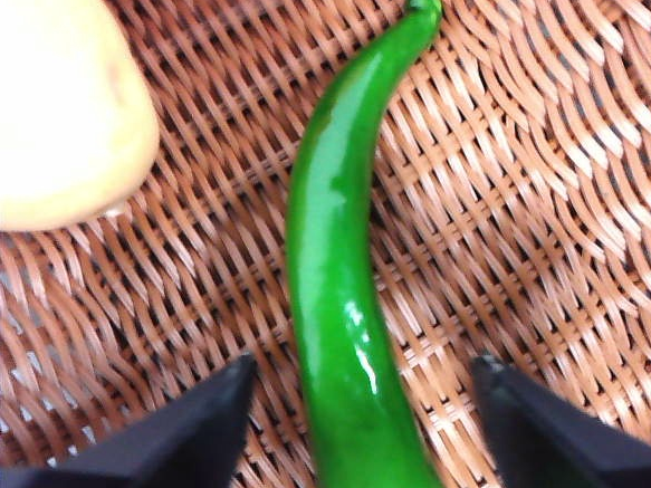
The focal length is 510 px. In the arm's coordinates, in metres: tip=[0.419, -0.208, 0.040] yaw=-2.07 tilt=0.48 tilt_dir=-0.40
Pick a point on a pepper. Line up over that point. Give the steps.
Pepper: pixel (340, 322)
Where the gripper would land: (364, 369)
Offset right in the image ~ -0.004 m
Offset up in the image ~ 0.012 m
Image right, in the arm's axes = (cos(yaw), sin(yaw)) = (cos(-2.07), sin(-2.07)) = (-0.479, -0.878)
Image up, in the arm's axes = (-sin(yaw), cos(yaw)) = (0.878, -0.479)
Move = offset right * image right + offset up * image up = -0.004 * (-0.479, -0.878) + 0.012 * (0.878, -0.479) = (0.012, -0.002) m
New position = tip + move = (0.419, -0.208) + (0.012, -0.002) = (0.431, -0.210) m
Length of the move = sqrt(0.012**2 + (-0.002)**2) = 0.012 m
Lined up before moving (within 0.02 m)? 0.012 < 0.02, so yes
